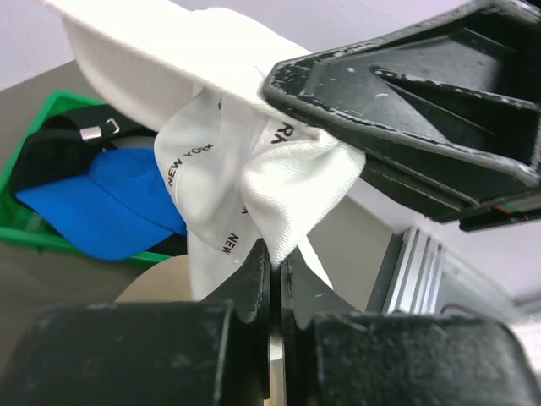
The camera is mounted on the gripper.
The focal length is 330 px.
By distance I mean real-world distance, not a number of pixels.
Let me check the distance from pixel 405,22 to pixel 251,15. 270 millimetres
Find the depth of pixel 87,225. 385 millimetres
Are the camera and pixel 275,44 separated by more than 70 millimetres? yes
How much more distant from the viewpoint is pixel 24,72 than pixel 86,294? 121 millimetres
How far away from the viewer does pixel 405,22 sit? 497 millimetres
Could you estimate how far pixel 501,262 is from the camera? 689 millimetres
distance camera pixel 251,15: 598 millimetres
